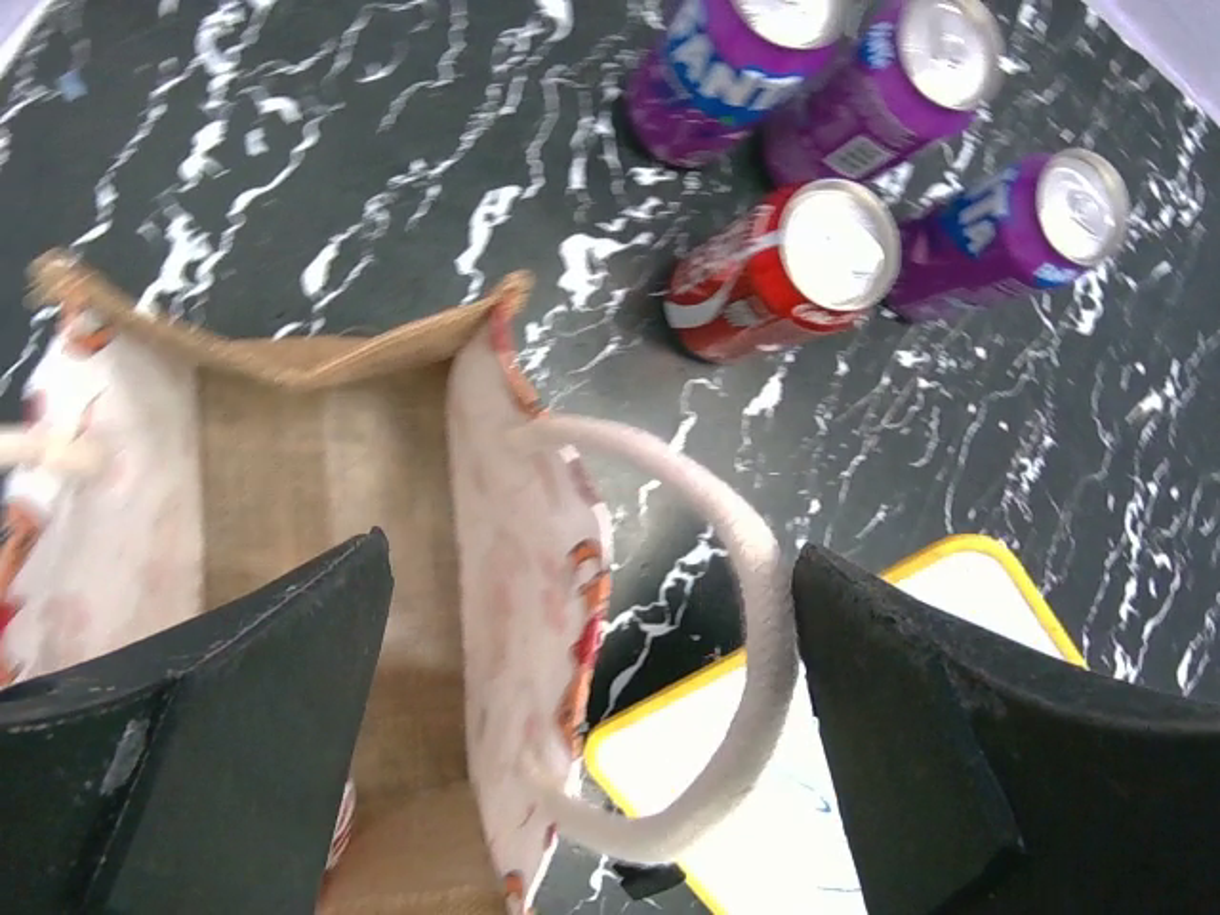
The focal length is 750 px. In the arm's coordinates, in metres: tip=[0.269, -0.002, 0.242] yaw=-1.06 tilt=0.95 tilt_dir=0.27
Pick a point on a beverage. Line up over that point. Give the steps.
Beverage: pixel (797, 271)
Where the gripper would land: (455, 520)
Gap right in the image ≈ 0.120 m
Gap up in the image ≈ 0.099 m
Image right, in the arm's axes = (cos(yaw), sin(yaw)) = (cos(-1.06), sin(-1.06)) = (0.489, -0.872)
Image up, in the arm's axes = (-sin(yaw), cos(yaw)) = (0.872, 0.489)
Move = gap right * image right + gap up * image up = 0.120 * (0.489, -0.872) + 0.099 * (0.872, 0.489) = (0.145, -0.056) m
Goal = tip + move = (0.269, -0.002) + (0.145, -0.056) = (0.414, -0.058) m
Length of the move = sqrt(0.145^2 + (-0.056)^2) = 0.155 m
Already lined up (within 0.02 m)? 0.155 >= 0.02, so no
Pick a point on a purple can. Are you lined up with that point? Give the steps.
Purple can: pixel (1043, 220)
Where the gripper would land: (455, 520)
Gap right in the image ≈ 0.248 m
Gap up in the image ≈ 0.135 m
Image right, in the arm's axes = (cos(yaw), sin(yaw)) = (cos(-1.06), sin(-1.06)) = (0.489, -0.872)
Image up, in the arm's axes = (-sin(yaw), cos(yaw)) = (0.872, 0.489)
Move = gap right * image right + gap up * image up = 0.248 * (0.489, -0.872) + 0.135 * (0.872, 0.489) = (0.239, -0.150) m
Goal = tip + move = (0.269, -0.002) + (0.239, -0.150) = (0.508, -0.152) m
Length of the move = sqrt(0.239^2 + (-0.150)^2) = 0.282 m
Lined up (within 0.02 m)? 0.282 >= 0.02, so no
